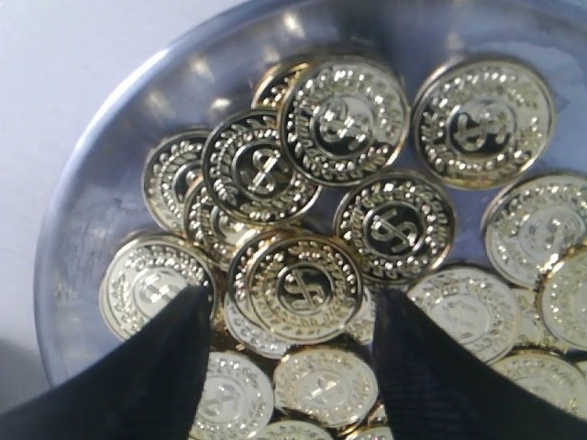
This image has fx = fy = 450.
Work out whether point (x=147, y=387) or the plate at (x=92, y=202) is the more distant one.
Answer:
the plate at (x=92, y=202)
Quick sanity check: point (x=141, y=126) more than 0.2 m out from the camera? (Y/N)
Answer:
N
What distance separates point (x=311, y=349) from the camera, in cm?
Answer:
13.4 cm
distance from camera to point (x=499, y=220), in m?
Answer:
0.122 m
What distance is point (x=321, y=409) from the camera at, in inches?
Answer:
5.6 in
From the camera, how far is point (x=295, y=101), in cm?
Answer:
11.2 cm
